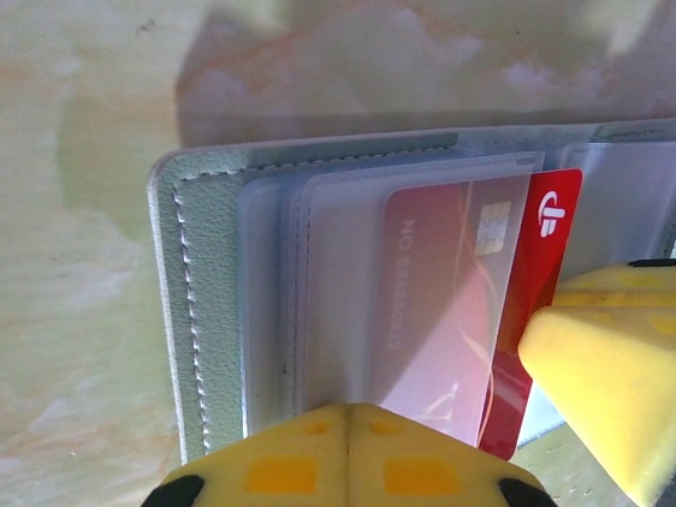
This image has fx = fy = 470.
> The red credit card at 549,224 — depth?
The camera is 10.5cm from the red credit card at 549,224.
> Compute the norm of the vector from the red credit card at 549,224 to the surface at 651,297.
roughly 3.3cm
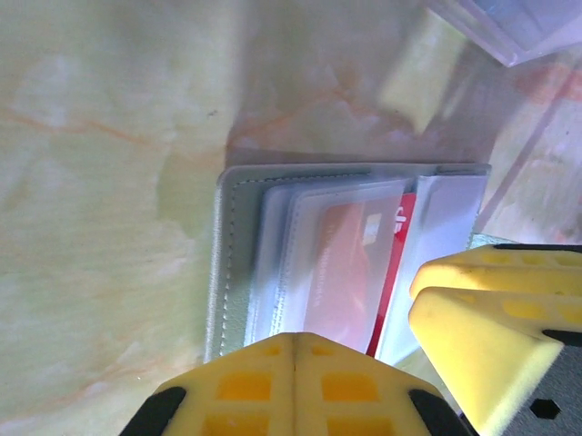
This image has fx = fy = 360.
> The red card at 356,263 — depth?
The camera is 11.9cm from the red card at 356,263.
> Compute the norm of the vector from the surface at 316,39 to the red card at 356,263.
roughly 6.9cm
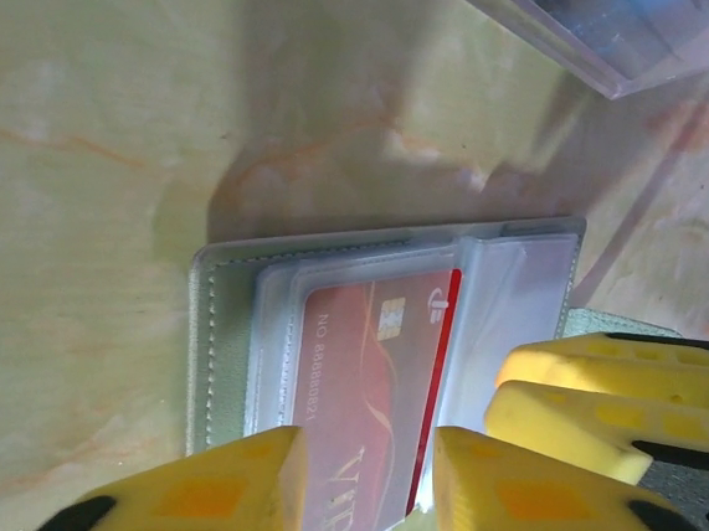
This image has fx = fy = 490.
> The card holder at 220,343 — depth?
The camera is 10.1cm from the card holder at 220,343.
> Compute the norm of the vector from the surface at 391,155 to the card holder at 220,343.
roughly 6.0cm
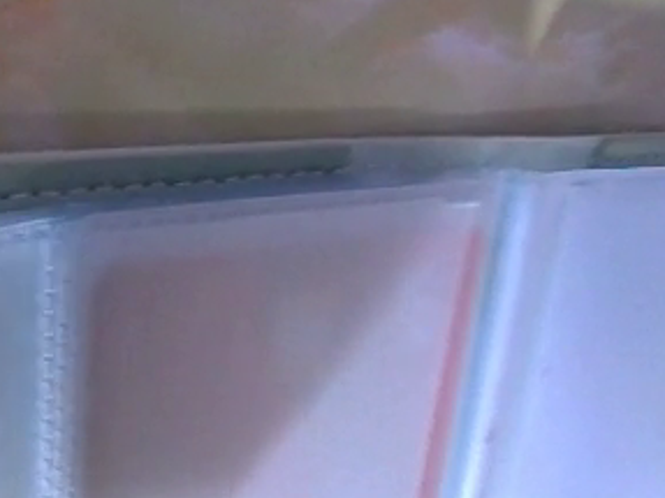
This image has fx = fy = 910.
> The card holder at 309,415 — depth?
The camera is 10.4cm from the card holder at 309,415.
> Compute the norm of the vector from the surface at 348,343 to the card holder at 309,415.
roughly 0.9cm
